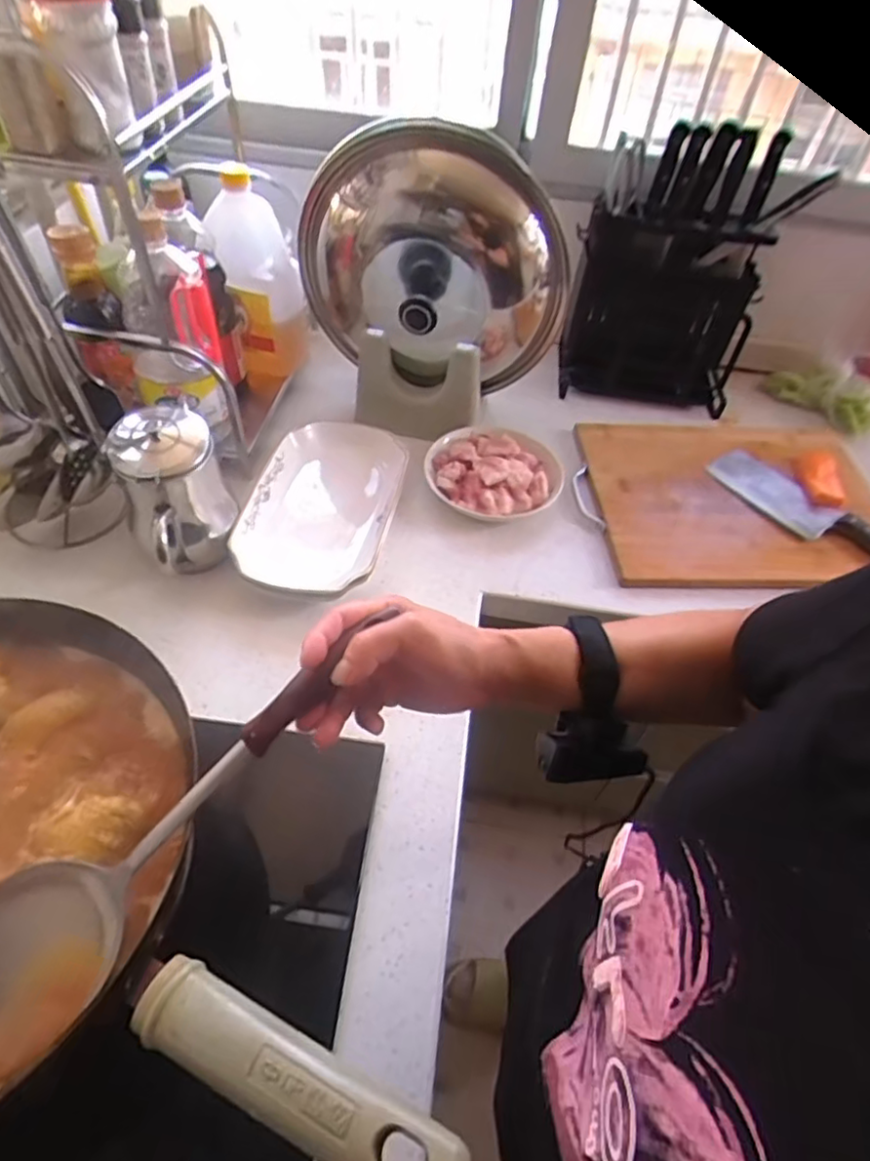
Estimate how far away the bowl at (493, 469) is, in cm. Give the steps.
Edge pixels: (424, 472), (563, 472)
Actual size ≈ 17.9 cm
Size in pixels = 563 − 424 = 139 px
Focal length ≈ 630 px
Distance = focal length × actual size ÷ size in pixels = 630 × 17.9 ÷ 139 = 81.1 cm
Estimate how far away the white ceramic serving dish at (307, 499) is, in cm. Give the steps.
Edge pixels: (353, 423), (286, 593)
Actual size ≈ 21.8 cm
Size in pixels = √((353 − 286)² + (593 − 423)²) = 183 px
Distance = focal length × actual size ÷ size in pixels = 630 × 21.8 ÷ 183 = 75.0 cm
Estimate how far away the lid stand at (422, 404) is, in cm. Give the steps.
Edge pixels: (356, 385), (480, 385)
Actual size ≈ 17.2 cm
Size in pixels = 480 − 356 = 124 px
Distance = focal length × actual size ÷ size in pixels = 630 × 17.2 ÷ 124 = 87.4 cm
